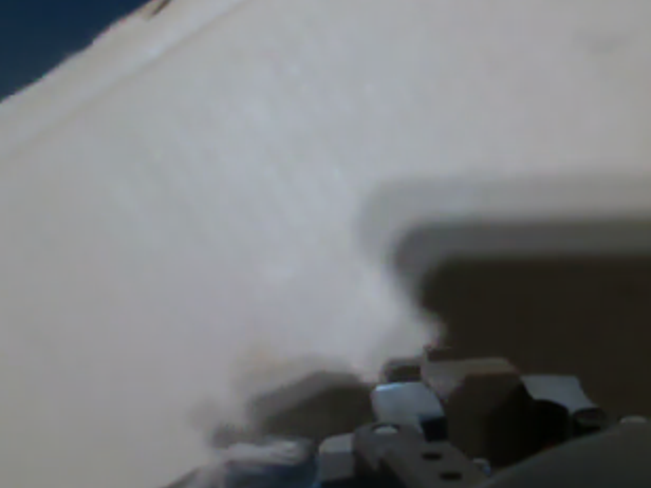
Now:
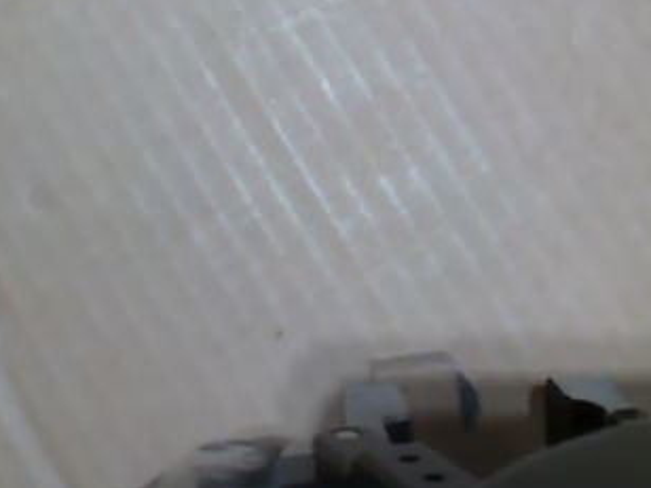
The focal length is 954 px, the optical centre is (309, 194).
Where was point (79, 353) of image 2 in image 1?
out of view
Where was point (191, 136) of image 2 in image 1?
out of view
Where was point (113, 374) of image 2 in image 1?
out of view
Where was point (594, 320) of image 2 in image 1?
out of view
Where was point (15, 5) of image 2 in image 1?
out of view
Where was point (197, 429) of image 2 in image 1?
out of view
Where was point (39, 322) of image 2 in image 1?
out of view
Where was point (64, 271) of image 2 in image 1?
out of view
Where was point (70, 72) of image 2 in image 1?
out of view
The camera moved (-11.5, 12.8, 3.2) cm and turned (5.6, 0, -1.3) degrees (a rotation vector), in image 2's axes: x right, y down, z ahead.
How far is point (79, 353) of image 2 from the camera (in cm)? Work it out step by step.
Match in image 1: out of view, so can't triangulate
Estimated depth ≈ 23.8 cm
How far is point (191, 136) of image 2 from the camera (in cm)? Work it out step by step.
Match in image 1: out of view, so can't triangulate
Estimated depth ≈ 24.1 cm
